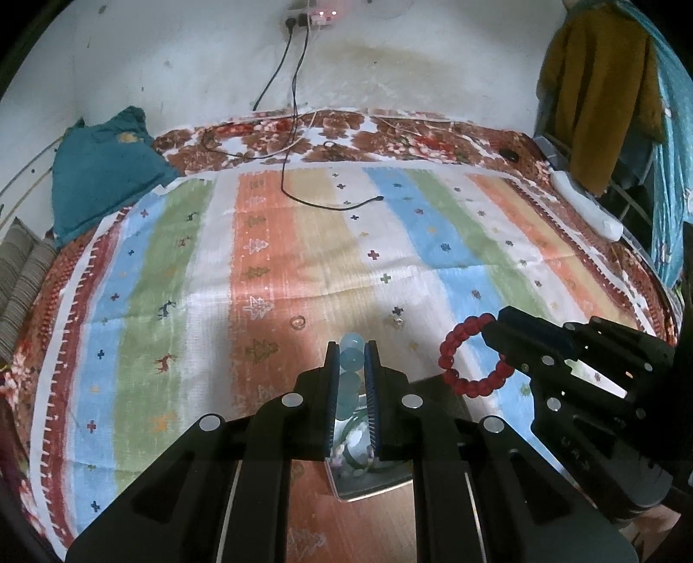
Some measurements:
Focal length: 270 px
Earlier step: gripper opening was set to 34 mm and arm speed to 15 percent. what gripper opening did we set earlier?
The gripper opening was set to 34 mm.
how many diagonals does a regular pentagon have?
Five diagonals
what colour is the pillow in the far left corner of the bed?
The pillow is teal.
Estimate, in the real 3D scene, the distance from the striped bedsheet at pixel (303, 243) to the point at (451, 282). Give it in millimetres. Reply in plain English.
Around 252 mm, point to point.
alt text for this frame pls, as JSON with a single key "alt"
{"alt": "Black robot gripper over a striped cloth on a bed, with a beaded bracelet and an open box nearby"}
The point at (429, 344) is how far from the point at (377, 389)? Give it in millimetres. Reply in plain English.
They're about 275 mm apart.
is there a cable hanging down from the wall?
Yes, a cable hangs down from the wall.
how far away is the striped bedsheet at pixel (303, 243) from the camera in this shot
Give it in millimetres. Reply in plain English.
Depth: 443 mm.
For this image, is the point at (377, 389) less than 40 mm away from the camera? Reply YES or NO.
NO.
